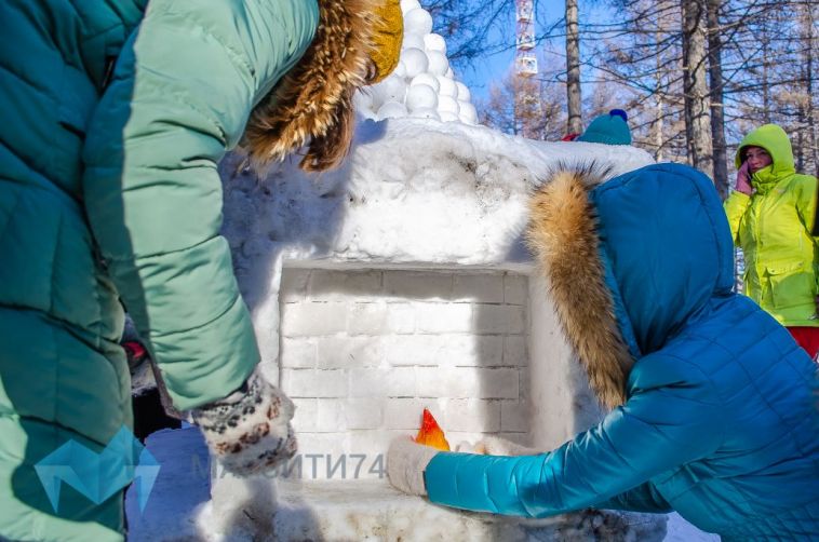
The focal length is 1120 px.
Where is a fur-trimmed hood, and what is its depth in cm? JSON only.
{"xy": [629, 261], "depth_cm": 175.3}
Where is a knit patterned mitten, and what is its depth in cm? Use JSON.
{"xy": [250, 428], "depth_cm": 136.2}
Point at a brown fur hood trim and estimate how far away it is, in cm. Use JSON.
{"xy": [580, 276], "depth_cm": 179.5}
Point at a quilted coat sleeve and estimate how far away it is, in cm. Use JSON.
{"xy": [591, 456], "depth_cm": 173.7}
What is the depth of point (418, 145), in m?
2.45
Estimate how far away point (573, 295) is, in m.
1.82
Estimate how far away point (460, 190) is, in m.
2.47
